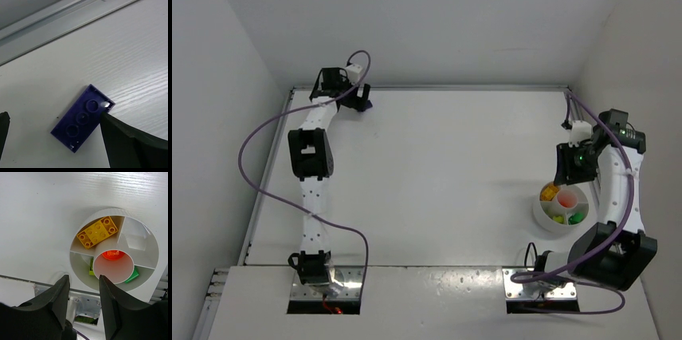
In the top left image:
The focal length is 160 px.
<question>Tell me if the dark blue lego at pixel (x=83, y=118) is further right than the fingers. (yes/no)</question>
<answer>Yes</answer>
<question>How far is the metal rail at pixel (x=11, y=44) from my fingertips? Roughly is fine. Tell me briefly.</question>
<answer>0.10 m, roughly.</answer>
